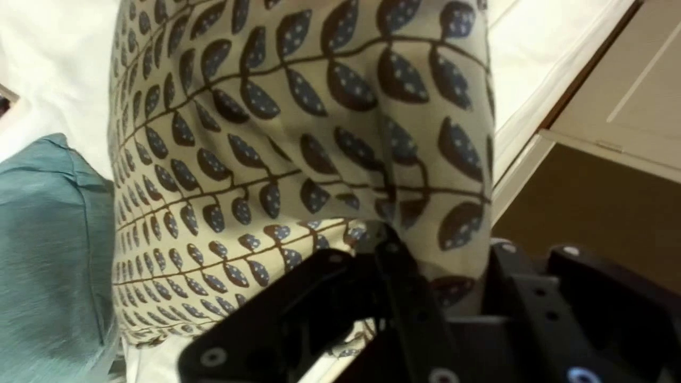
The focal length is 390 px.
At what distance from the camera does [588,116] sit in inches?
38.25

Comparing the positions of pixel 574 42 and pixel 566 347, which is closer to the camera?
pixel 566 347

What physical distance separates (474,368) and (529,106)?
0.917 metres

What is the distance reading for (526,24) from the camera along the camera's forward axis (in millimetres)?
773

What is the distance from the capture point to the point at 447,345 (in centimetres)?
7.7

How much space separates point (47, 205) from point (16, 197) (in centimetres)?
4.7

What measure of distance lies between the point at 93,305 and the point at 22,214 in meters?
0.193

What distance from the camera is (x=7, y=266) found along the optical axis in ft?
1.538

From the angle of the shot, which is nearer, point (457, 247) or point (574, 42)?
point (457, 247)

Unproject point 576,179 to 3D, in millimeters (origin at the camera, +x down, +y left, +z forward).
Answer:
(-30, -547, 917)

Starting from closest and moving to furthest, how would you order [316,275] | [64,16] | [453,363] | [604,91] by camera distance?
[453,363] → [316,275] → [64,16] → [604,91]

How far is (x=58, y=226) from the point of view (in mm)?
528

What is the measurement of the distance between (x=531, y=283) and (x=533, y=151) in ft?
3.358

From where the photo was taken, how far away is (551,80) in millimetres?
871

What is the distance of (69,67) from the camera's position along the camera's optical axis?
58.8 cm

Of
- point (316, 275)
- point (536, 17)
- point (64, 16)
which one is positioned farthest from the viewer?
point (536, 17)

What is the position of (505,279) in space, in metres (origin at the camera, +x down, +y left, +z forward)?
(0.023, -0.043, 0.104)

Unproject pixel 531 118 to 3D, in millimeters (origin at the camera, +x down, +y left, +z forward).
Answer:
(-170, -431, 900)

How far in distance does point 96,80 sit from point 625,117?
1.088 metres

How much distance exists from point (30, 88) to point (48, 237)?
0.235 meters

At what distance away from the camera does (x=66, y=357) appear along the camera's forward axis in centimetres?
42.3

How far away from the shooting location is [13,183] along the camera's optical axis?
0.577 metres

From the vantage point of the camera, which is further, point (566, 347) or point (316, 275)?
point (316, 275)
